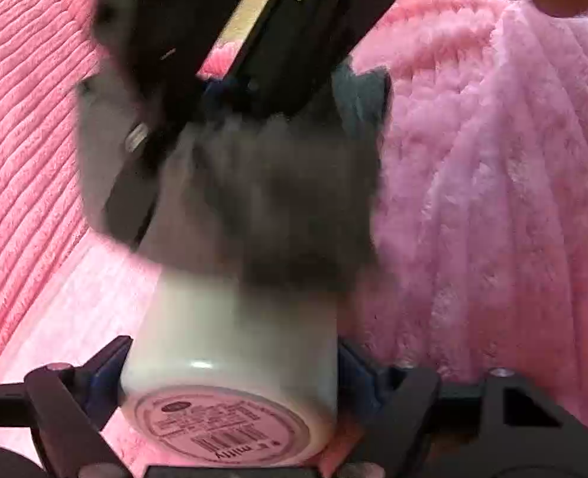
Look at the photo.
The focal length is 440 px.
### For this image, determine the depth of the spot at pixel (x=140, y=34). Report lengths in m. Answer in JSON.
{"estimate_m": 0.095}

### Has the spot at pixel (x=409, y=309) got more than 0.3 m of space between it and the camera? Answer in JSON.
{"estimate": false}

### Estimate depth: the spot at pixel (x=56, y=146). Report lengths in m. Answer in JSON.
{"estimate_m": 0.450}

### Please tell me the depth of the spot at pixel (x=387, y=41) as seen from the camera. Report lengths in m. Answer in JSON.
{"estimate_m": 0.339}

